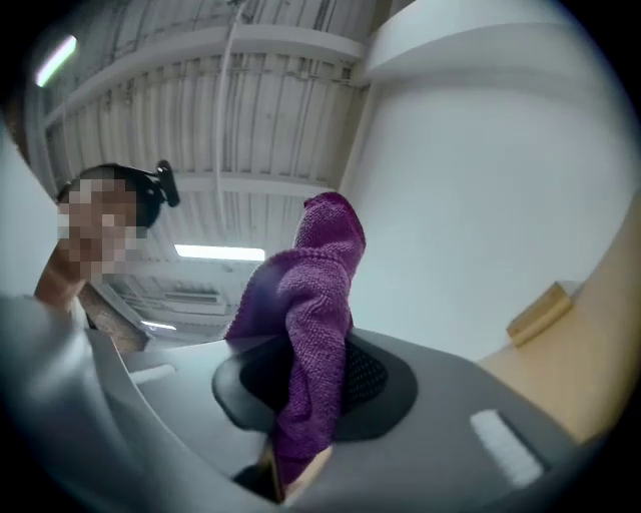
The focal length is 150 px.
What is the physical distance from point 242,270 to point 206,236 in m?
0.864

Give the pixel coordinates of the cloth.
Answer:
(304, 332)

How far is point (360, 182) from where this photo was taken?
1362 millimetres

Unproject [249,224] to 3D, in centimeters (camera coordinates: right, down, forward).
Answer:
(-99.1, -37.6, 202.5)

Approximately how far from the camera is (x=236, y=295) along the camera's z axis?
3.055m

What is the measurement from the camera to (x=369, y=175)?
4.017 feet

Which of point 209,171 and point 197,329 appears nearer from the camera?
point 209,171

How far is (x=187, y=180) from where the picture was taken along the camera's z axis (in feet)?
4.012

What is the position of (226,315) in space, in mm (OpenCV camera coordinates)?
(-2248, 1539, 3187)

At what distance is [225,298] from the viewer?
120.84 inches

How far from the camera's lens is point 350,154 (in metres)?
1.305

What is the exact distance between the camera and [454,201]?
553 millimetres

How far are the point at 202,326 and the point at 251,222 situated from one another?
3.644m

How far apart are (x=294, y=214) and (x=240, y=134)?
1.183 m

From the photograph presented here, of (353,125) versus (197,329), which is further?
(197,329)

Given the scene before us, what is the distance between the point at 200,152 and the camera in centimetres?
125.6

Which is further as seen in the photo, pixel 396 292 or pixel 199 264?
pixel 199 264

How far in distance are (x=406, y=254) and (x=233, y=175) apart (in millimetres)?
1763
